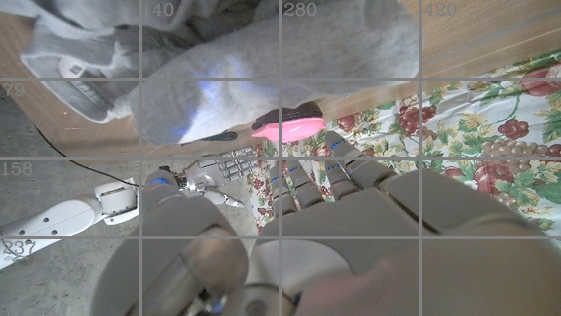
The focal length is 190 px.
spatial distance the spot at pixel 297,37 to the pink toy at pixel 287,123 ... 25.3 centimeters
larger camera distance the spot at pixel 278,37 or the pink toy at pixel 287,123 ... the pink toy at pixel 287,123
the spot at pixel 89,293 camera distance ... 82.5 centimeters
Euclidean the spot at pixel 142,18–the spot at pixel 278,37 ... 6.7 centimeters
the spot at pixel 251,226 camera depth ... 125.5 centimeters
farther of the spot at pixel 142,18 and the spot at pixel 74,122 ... the spot at pixel 74,122
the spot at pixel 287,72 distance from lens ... 10.1 centimeters
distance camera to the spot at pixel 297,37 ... 9.5 centimeters
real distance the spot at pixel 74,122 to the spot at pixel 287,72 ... 44.5 centimeters
